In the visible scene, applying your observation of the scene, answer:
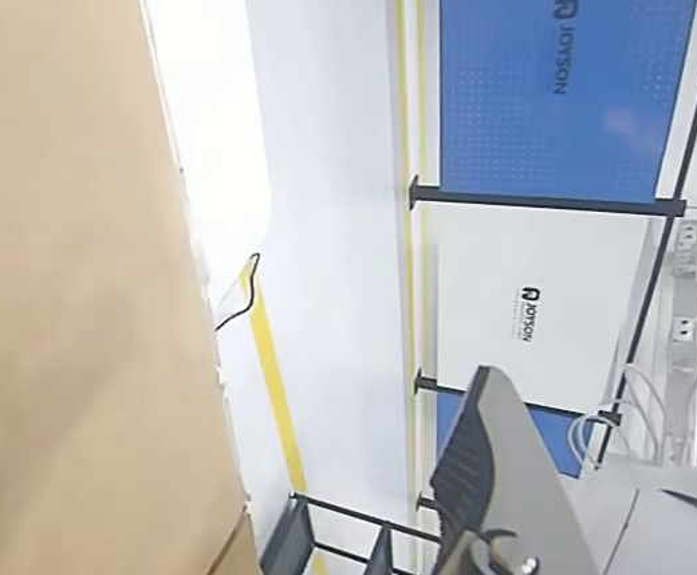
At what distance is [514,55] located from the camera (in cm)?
296.0

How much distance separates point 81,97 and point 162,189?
40 millimetres

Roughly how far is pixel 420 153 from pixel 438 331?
1.115m

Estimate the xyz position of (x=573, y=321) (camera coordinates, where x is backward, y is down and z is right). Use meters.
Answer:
(-3.721, 0.184, 1.130)

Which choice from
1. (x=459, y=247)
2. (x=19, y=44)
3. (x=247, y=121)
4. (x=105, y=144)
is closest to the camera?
(x=19, y=44)

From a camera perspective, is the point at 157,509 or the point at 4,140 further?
the point at 157,509

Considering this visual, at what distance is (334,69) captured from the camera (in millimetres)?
2356

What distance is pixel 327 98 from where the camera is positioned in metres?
2.337

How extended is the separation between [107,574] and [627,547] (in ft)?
0.838

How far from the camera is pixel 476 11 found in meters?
2.905

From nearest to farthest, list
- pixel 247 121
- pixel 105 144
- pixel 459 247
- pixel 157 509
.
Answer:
pixel 105 144
pixel 157 509
pixel 247 121
pixel 459 247

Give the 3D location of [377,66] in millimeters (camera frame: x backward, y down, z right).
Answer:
(-2710, -860, 102)

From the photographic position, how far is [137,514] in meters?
0.180

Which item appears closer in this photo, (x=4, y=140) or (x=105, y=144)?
(x=4, y=140)

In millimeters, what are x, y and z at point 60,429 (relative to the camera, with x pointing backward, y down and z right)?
(-139, 33, -66)

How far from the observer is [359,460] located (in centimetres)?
338.6

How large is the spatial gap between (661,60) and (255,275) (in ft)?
6.024

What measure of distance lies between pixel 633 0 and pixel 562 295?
1.424 meters

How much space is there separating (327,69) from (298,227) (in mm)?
540

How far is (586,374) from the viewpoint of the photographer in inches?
153.17

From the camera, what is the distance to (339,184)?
2.569 m

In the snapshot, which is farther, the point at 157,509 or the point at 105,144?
the point at 157,509

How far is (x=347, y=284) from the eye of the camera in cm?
279.9
